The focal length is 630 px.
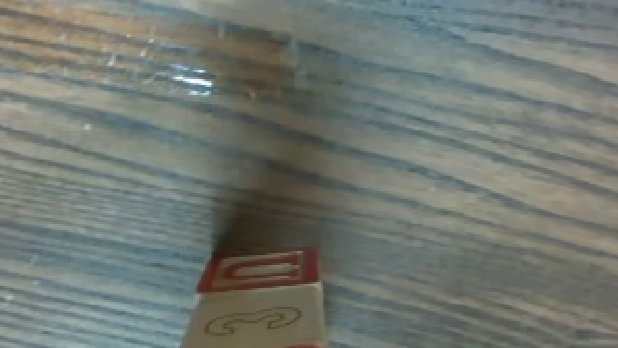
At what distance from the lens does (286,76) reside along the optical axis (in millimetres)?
166

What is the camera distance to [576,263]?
0.177 meters

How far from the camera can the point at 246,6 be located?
16.3 cm

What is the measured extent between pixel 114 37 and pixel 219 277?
68 millimetres

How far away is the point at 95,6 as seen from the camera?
0.530ft

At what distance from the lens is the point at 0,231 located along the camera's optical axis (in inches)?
6.69

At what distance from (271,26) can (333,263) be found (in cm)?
6.6

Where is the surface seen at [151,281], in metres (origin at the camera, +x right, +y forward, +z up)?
(-0.045, 0.174, -0.030)

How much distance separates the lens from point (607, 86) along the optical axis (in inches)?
6.67

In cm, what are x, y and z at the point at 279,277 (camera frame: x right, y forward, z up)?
(-0.7, 14.9, -2.5)

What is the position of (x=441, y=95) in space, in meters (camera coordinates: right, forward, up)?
(0.034, 0.168, 0.020)

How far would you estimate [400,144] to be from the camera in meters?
0.170

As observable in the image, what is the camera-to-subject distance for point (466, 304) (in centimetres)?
17.8

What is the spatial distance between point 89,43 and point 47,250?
2.29 inches

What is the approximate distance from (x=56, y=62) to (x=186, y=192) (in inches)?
1.88

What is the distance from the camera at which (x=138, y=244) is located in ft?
0.564

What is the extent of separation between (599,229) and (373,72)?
76 millimetres

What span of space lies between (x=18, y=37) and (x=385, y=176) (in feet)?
0.339
